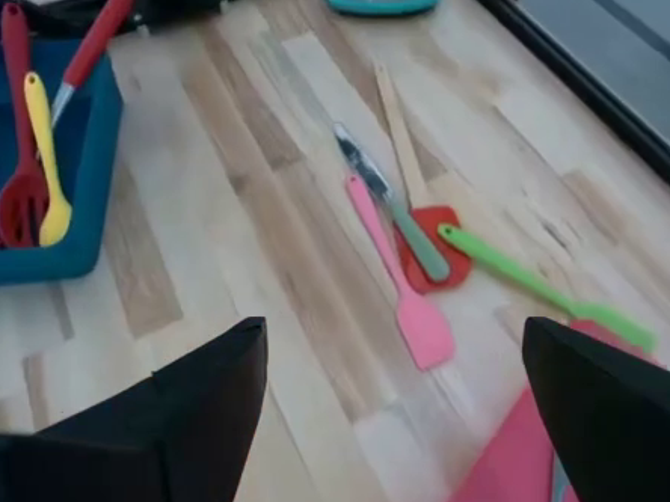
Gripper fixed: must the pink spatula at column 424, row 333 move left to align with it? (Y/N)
Y
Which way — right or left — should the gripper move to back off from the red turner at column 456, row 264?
Left
